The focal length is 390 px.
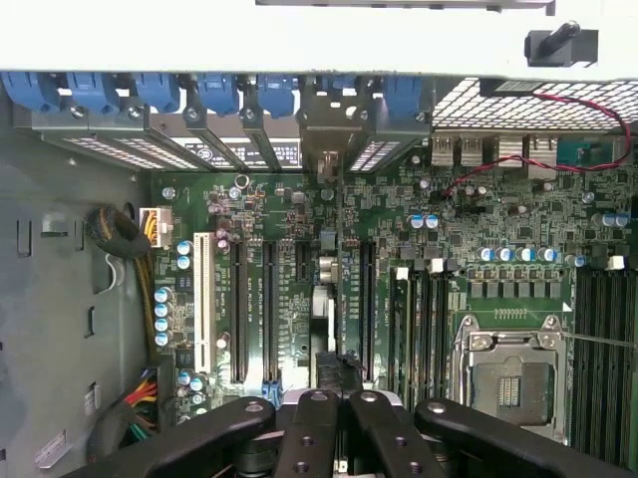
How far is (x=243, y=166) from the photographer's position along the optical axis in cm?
23.5

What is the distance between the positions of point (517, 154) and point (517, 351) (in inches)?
4.94

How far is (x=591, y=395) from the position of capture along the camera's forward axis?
25.8 centimetres

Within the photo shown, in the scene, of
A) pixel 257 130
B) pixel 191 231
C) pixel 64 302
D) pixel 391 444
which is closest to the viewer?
pixel 391 444

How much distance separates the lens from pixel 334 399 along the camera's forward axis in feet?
0.355

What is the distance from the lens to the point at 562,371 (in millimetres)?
257

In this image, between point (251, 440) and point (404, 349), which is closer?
point (251, 440)

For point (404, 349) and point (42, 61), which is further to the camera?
point (404, 349)

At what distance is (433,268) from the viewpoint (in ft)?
0.773

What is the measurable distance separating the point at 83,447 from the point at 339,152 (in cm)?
18.6

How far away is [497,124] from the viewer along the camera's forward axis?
207 millimetres

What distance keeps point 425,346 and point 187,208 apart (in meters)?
0.176

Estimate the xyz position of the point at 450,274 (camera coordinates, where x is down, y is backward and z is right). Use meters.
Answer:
(0.019, -0.242, 0.081)

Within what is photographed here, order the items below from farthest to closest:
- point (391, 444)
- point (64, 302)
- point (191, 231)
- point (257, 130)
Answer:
point (191, 231)
point (64, 302)
point (257, 130)
point (391, 444)

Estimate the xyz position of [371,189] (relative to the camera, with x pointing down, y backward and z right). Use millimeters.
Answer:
(-34, -251, 34)

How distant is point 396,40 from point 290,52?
0.027 meters

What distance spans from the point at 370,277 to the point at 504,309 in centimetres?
9.2

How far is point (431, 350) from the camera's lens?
254mm

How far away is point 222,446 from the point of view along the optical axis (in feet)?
0.292

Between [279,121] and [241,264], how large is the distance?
12.4 cm

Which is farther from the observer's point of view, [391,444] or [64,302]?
[64,302]

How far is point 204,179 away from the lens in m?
0.248

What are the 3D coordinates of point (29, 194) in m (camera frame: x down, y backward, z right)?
(-0.019, -0.148, -0.110)
